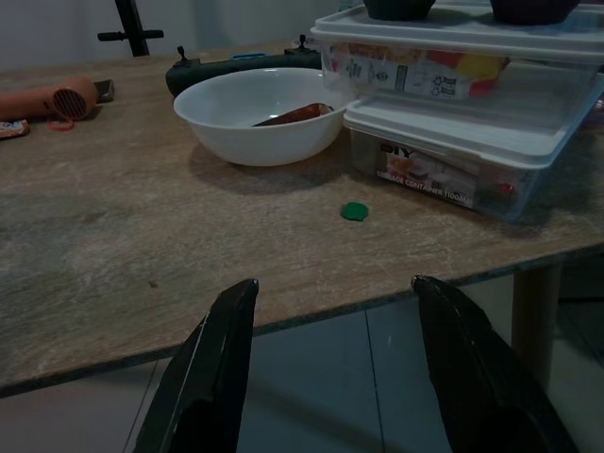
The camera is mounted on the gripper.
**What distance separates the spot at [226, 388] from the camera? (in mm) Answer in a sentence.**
The spot at [226, 388] has a depth from the camera of 74 millimetres.

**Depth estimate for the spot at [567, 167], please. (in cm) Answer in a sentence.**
In camera coordinates, the spot at [567, 167] has a depth of 31.5 centimetres.

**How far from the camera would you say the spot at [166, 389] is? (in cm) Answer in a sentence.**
The spot at [166, 389] has a depth from the camera of 6.9 centimetres.

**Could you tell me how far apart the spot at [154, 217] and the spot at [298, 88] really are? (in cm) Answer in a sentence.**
The distance separating the spot at [154, 217] and the spot at [298, 88] is roughly 20.5 centimetres.

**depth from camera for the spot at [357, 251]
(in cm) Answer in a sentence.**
The distance between the lens and the spot at [357, 251] is 24.3 centimetres.

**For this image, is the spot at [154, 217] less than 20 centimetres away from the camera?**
nope

